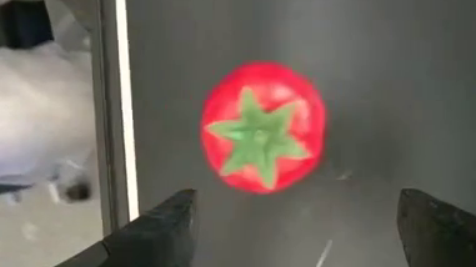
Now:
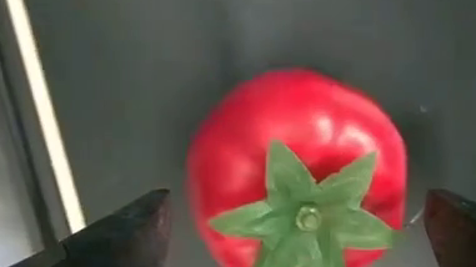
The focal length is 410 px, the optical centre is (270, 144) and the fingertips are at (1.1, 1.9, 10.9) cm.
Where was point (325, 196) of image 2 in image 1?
[268, 122]
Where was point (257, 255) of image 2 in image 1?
[230, 149]
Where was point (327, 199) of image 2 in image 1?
[269, 124]
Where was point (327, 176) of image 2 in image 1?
[271, 111]
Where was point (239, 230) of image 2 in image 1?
[223, 133]
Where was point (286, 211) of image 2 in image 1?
[248, 129]
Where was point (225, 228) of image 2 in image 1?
[215, 131]
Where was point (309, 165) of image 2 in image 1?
[262, 105]
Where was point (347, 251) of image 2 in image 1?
[278, 159]
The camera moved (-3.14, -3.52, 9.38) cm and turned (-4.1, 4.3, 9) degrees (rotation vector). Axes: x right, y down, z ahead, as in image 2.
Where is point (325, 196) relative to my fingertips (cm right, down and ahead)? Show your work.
Match in image 1: (268, 122)
Lens distortion: small
Corrected for the turn = (268, 122) rotated by (4.1, -4.3, -9) degrees = (231, 95)
Shift in y = 95 - 196 = -101 px
Pixels from centre = 95 - 144 = -49 px
Depth = (focal length · move down - pixels from centre · move ahead) / shift = (410 · (-3.52) - (-49) · 9.38) / (-101) = (-1443.2 - (-459.62)) / (-101) = -983.58 / (-101) = 9.7 cm
Right of the camera = (x - centre x) · depth / focal length = (325 - 270) · 9.7 / 410 = 1.3 cm
Down from the camera = (y - centre y) · depth / focal length = (196 - 144) · 9.7 / 410 = 1.2 cm
Offset = (right, down, depth) - fingertips = (1.3, 1.2, 9.7) - (1.1, 1.9, 10.9) = (0.2, -0.7, -1.2) cm
Would closing now pinch that exact spot? maybe
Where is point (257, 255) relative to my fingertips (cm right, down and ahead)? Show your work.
Match in image 1: (230, 149)
Lens distortion: small
Corrected for the turn = (230, 149) rotated by (4.1, -4.3, -9) degrees = (198, 128)
Shift in y = 128 - 255 = -127 px
Pixels from centre = 128 - 144 = -16 px
Depth = (focal length · move down - pixels from centre · move ahead) / shift = (410 · (-3.52) - (-16) · 9.38) / (-127) = (-1443.2 - (-150.08)) / (-127) = -1293.12 / (-127) = 10.2 cm
Right of the camera = (x - centre x) · depth / focal length = (257 - 270) · 10.2 / 410 = -0.3 cm
Down from the camera = (y - centre y) · depth / focal length = (255 - 144) · 10.2 / 410 = 2.8 cm
Offset = (right, down, depth) - fingertips = (-0.3, 2.8, 10.2) - (1.1, 1.9, 10.9) = (-1.4, 0.9, -0.7) cm
Would closing now pinch that exact spot? yes
